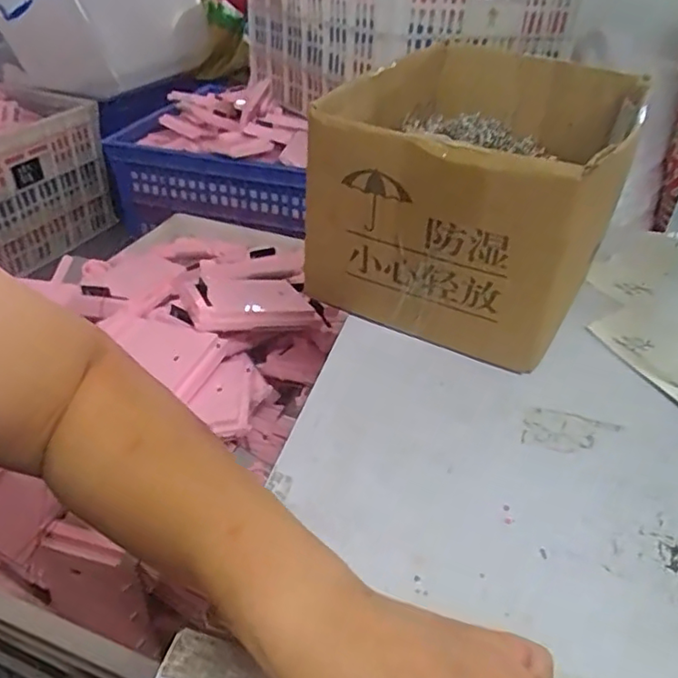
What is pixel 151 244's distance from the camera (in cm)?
121.7

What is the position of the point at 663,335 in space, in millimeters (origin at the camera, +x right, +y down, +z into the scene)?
(295, -3, 564)

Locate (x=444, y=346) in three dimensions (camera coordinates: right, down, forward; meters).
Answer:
(0.093, 0.007, 0.544)

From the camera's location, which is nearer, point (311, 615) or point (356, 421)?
point (311, 615)

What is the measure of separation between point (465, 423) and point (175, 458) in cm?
23.9

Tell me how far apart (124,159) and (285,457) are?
1495 mm

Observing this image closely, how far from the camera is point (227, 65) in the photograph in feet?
7.203

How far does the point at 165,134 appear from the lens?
5.697 feet

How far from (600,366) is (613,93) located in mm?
297

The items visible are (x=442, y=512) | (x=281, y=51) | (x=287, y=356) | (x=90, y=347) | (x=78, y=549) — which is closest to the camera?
(x=90, y=347)

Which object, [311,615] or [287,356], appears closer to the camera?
[311,615]

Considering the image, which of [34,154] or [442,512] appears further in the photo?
[34,154]

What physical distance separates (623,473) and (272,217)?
1341 millimetres

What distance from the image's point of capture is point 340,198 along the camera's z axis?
50.8 cm

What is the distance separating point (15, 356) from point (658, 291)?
1.901ft

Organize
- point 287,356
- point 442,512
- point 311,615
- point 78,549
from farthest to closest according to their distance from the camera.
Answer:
point 287,356, point 78,549, point 442,512, point 311,615

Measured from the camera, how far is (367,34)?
1.416 metres

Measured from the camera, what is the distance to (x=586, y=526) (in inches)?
15.51

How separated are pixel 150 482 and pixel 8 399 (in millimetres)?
92

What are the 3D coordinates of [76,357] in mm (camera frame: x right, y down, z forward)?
(-144, 10, 339)

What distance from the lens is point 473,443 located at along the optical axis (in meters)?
0.452

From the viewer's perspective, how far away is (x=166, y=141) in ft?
5.700

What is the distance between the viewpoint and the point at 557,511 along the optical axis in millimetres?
404
